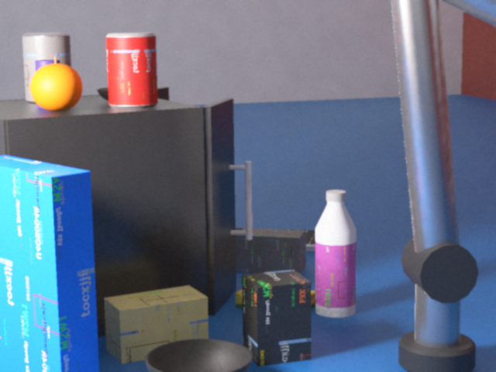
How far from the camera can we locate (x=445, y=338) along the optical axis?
49.71 inches

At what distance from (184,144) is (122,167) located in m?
0.102

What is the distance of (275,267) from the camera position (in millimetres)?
1746

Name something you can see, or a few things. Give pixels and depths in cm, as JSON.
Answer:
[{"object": "can", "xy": [132, 70], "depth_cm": 143.2}]

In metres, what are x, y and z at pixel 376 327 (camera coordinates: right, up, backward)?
(0.192, -0.212, -1.456)

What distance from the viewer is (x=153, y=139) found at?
142.1 centimetres

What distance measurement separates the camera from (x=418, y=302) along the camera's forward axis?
127.4 centimetres

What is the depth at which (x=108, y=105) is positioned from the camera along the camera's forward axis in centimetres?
149.4

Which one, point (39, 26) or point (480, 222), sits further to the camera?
point (39, 26)

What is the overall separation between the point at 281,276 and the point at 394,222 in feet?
2.868

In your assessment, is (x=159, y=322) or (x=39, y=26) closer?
(x=159, y=322)

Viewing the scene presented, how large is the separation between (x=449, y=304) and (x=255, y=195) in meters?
1.260

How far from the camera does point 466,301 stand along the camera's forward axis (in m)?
1.575

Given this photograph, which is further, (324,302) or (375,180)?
(375,180)

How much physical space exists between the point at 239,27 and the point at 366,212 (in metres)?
2.707

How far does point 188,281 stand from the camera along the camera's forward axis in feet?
4.873

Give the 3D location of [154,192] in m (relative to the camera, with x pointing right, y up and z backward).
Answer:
(-0.138, -0.010, -1.436)

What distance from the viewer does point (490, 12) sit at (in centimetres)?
116.7
